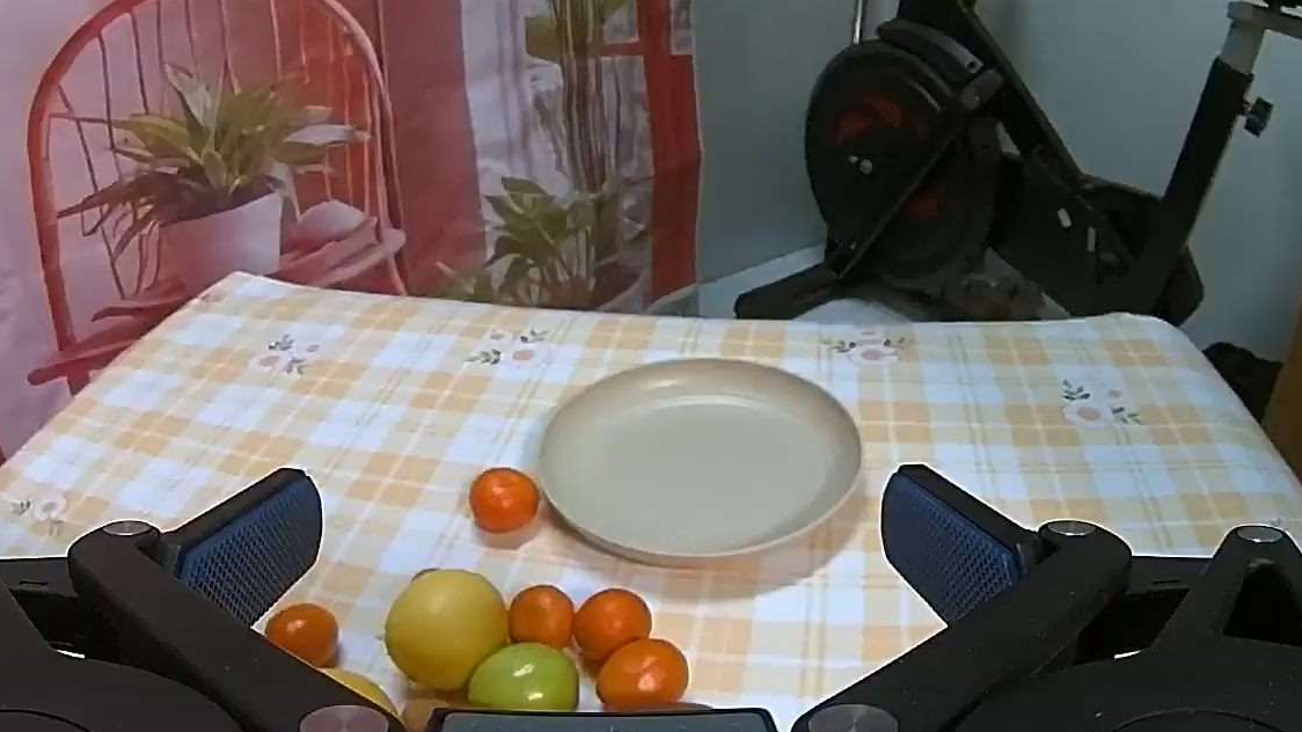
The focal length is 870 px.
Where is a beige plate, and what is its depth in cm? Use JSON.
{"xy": [675, 462], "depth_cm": 53.2}
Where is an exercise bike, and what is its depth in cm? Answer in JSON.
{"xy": [940, 165], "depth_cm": 143.3}
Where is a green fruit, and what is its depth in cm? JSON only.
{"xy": [527, 676], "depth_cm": 34.7}
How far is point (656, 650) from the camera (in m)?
0.37
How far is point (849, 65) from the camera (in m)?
1.55
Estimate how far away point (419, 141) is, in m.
1.00
